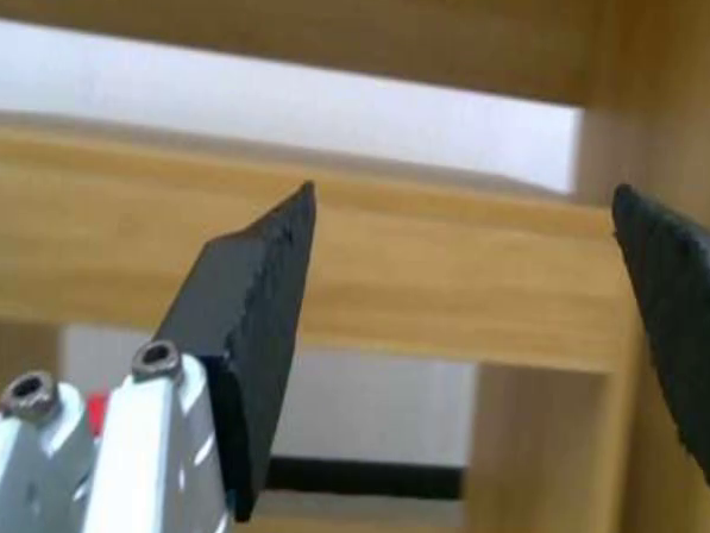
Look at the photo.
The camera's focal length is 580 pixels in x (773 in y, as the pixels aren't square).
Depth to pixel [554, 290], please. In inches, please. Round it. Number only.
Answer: 15
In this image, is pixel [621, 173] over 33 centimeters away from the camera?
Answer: yes
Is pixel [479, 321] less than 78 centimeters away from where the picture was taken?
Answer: yes
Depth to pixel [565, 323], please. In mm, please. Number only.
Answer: 389
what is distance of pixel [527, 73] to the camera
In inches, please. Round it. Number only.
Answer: 25
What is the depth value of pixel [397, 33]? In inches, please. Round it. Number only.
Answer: 25
